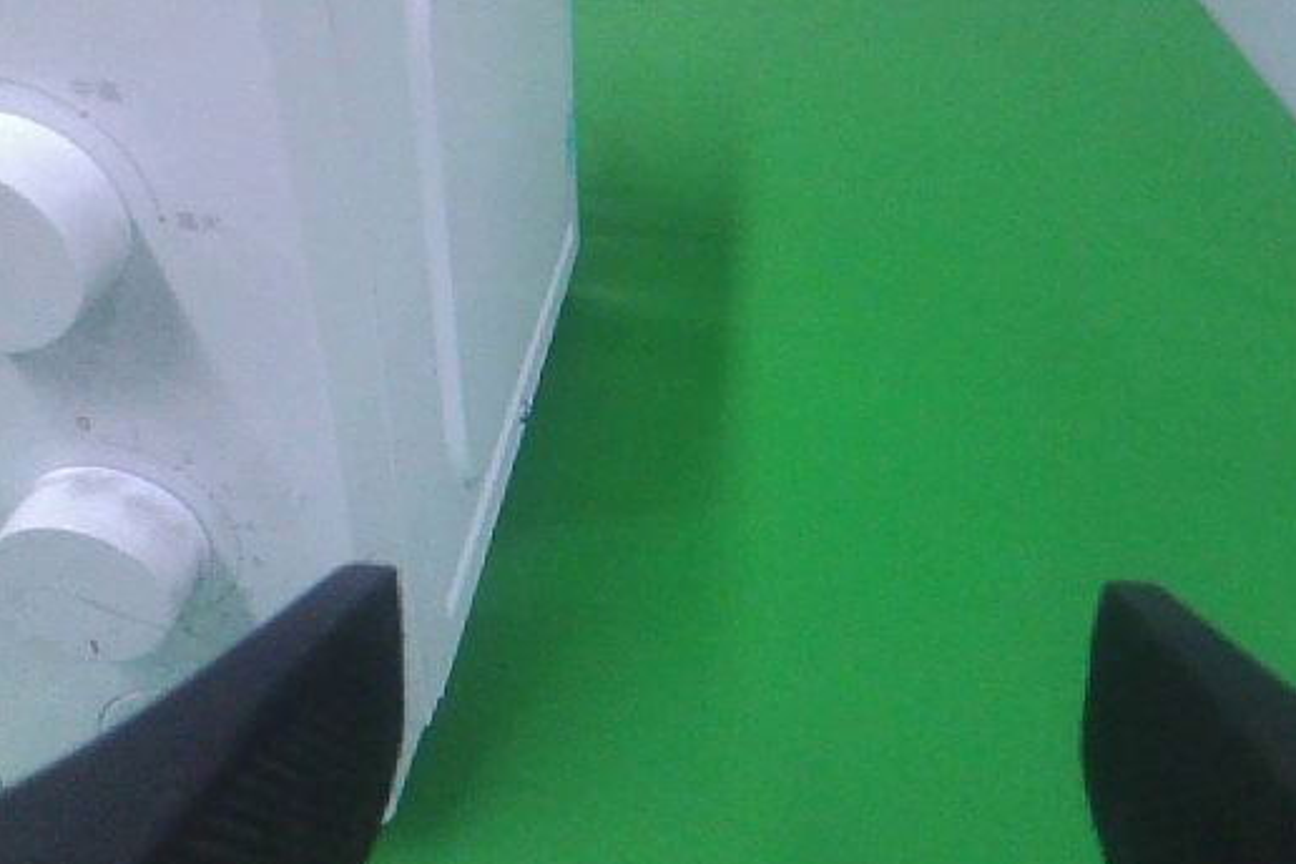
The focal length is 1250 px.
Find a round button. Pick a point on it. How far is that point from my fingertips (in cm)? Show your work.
Where the fingertips would meet: at (761, 659), depth ≈ 12.0 cm
Round button: at (41, 217), depth ≈ 20.1 cm
Forward = object depth - fingertip depth = 20.1 - 12.0 = 8.1 cm
Right of the fingertips ≈ -11.4 cm
Down from the fingertips ≈ -5.0 cm
Total distance = sqrt(forward^2 + right^2 + down^2) = sqrt(8.1^2 + (-11.4)^2 + (-5.0)^2) = 14.9 cm
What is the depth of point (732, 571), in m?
0.41
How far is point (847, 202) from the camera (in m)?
0.65
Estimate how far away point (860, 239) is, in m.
0.62
